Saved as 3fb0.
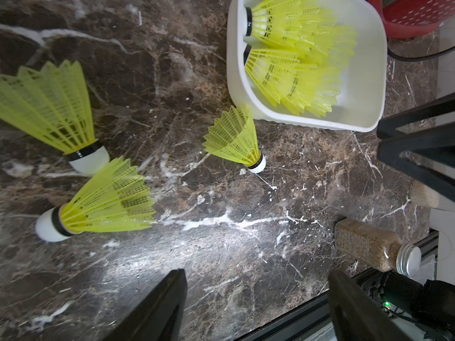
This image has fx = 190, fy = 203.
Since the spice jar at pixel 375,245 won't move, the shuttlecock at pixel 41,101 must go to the right in the image to meet it.
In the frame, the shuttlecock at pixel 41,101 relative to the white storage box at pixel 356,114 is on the left.
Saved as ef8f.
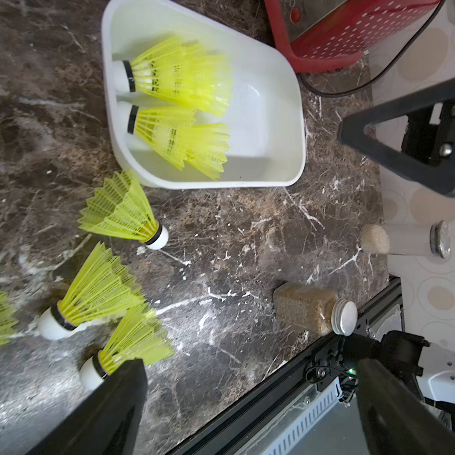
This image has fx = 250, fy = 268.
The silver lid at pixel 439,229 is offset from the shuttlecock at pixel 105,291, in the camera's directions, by 470mm to the right, 45mm up and 259mm forward.
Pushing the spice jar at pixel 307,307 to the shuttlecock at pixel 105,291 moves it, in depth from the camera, closer
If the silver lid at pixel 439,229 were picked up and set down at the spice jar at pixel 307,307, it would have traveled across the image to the left.
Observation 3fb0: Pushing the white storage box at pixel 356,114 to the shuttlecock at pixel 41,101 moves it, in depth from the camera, closer
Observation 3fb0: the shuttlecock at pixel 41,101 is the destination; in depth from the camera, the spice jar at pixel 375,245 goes closer
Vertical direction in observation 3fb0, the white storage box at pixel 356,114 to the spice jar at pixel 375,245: down.
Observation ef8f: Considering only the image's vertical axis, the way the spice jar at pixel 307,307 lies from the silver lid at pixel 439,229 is down.
